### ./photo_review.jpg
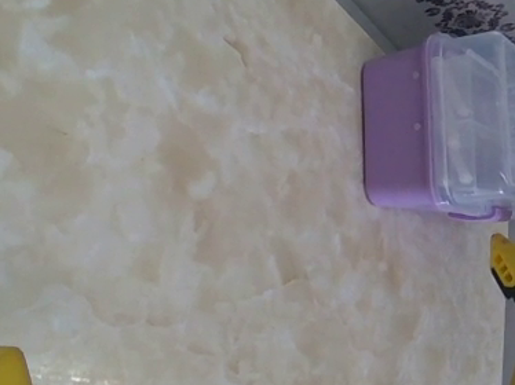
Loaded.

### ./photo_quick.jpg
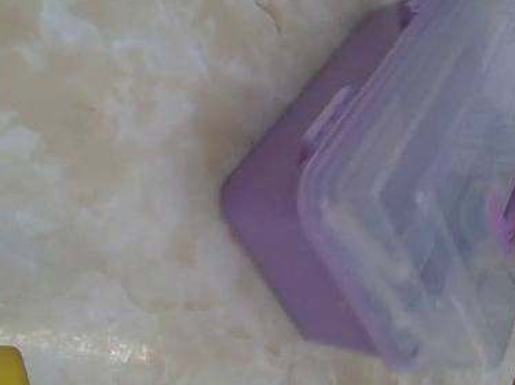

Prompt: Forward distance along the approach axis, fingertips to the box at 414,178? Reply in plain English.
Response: 18.8 centimetres.

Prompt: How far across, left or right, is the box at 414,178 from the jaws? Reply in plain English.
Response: About 7.5 centimetres right.

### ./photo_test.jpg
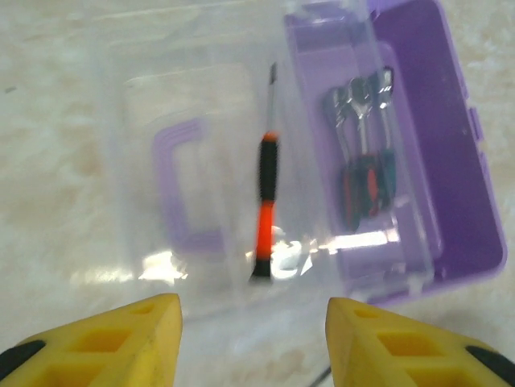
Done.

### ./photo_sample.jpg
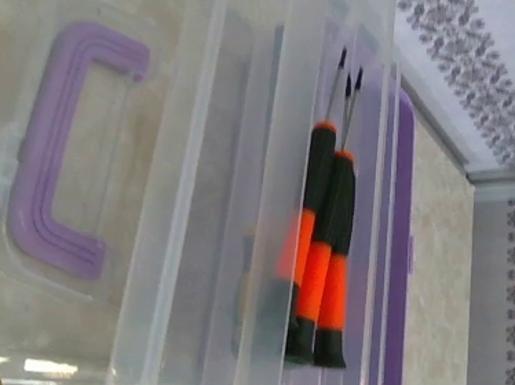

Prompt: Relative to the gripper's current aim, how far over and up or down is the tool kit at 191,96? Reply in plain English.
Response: Adjust 2.5 centimetres left and 2.1 centimetres up.

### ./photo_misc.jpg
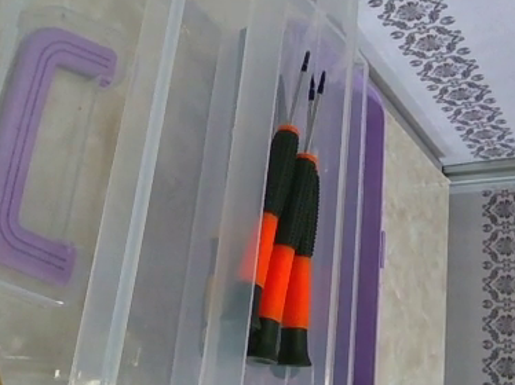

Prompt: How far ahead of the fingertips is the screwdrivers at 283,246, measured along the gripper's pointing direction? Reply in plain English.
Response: Approx. 12.8 centimetres.

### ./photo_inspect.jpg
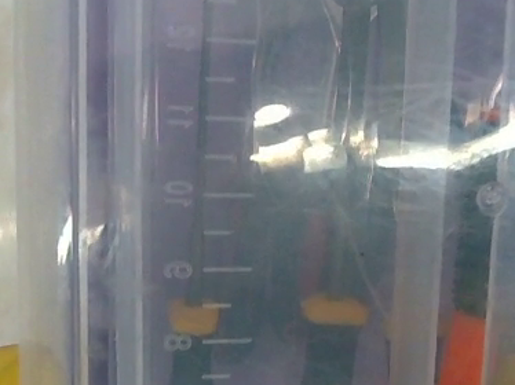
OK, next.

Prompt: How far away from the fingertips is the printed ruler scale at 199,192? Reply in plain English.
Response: Distance is 3.5 centimetres.

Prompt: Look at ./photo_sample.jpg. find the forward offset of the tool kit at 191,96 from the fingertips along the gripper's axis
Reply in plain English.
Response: The tool kit at 191,96: 9.5 centimetres.

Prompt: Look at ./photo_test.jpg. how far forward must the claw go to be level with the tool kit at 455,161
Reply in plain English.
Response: 21.8 centimetres along the approach axis.

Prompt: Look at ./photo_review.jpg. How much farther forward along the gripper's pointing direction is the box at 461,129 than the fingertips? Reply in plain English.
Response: About 35.5 centimetres along the axis.

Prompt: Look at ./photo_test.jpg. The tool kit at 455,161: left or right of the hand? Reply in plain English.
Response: Right, that's it.

